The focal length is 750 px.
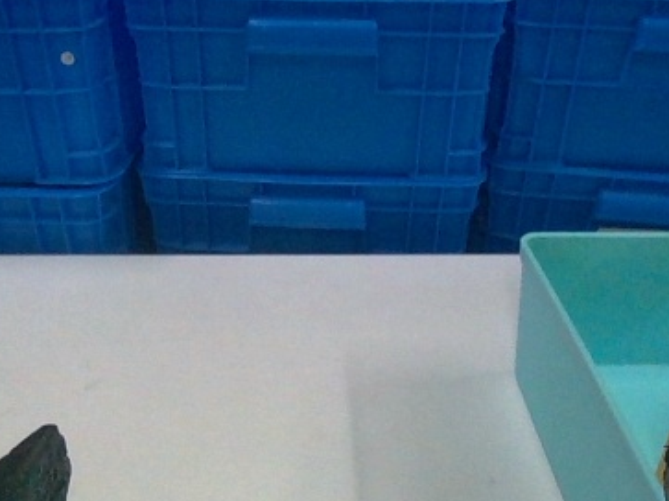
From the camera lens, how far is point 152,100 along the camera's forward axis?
629mm

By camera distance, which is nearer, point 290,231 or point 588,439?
point 588,439

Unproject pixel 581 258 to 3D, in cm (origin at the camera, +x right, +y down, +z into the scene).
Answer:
(15.3, 0.5, 46.8)

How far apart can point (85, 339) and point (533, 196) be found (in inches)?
16.53

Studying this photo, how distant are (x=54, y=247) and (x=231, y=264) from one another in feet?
0.525

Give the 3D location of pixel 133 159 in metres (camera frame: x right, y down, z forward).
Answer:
(-0.179, -0.081, 0.661)

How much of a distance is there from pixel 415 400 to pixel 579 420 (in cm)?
13.1

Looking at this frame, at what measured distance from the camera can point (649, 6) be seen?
0.618 m

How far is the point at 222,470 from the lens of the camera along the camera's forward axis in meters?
0.421

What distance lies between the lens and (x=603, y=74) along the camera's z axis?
649 mm

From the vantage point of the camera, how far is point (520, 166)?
69.2cm

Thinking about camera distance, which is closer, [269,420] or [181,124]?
[269,420]

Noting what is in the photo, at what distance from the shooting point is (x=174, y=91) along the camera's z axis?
0.625m

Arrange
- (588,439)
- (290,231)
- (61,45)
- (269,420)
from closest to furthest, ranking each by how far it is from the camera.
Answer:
(588,439) < (269,420) < (61,45) < (290,231)

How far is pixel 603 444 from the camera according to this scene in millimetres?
335

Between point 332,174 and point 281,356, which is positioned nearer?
point 281,356

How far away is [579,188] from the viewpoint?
2.283ft

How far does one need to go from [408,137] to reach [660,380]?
281 millimetres

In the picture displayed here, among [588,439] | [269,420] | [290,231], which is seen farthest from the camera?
[290,231]

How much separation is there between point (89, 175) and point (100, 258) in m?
0.070

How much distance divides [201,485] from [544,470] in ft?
0.635

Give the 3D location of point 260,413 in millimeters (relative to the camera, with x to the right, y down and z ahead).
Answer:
(-46, 103, 466)

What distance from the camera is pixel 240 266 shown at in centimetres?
61.9
